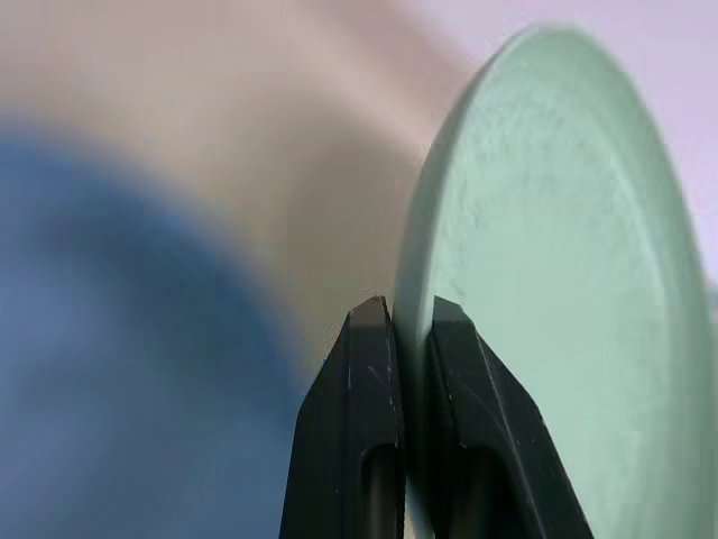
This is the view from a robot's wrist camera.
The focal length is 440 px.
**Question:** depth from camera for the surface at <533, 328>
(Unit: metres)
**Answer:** roughly 0.147 metres

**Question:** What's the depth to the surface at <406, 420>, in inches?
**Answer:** roughly 3.0 inches

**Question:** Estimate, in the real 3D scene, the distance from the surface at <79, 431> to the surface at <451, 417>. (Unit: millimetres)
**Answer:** roughly 100 millimetres

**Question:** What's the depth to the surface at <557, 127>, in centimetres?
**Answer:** roughly 15.9 centimetres

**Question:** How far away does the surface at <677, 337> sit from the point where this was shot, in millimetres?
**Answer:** roughly 199 millimetres

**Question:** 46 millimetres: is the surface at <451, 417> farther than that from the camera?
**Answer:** yes

